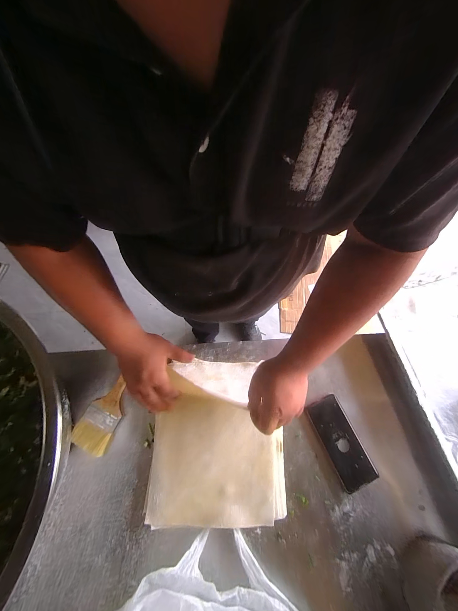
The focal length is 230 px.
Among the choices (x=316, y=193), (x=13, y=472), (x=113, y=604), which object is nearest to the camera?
(x=316, y=193)

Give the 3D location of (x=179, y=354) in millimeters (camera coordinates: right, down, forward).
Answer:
(-94, 92, 433)

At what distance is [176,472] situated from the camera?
42.5 centimetres

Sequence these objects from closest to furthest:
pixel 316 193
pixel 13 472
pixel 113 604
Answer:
pixel 316 193
pixel 13 472
pixel 113 604

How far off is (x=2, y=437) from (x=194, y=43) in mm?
523

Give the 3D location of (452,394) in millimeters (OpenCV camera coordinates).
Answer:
(488, 195, 501)

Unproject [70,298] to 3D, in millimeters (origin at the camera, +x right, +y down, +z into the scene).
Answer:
(-244, -11, 351)

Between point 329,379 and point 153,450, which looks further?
point 329,379

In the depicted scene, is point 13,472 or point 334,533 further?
point 334,533

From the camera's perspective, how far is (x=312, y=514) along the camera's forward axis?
1.376ft

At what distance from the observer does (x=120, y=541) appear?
401mm

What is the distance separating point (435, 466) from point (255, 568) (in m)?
0.388

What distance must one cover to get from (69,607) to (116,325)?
0.464 m

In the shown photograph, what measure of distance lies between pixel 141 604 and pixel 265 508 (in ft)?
0.691

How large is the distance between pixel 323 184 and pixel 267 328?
1166 mm

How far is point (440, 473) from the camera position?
1.447 ft

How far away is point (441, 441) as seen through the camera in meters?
0.429

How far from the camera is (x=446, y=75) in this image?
0.130m

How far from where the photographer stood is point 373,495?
0.427 m

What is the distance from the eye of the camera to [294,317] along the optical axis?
53.22 inches

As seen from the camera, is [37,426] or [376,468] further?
[376,468]

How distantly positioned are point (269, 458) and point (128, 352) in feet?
1.082

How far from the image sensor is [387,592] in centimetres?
38.4
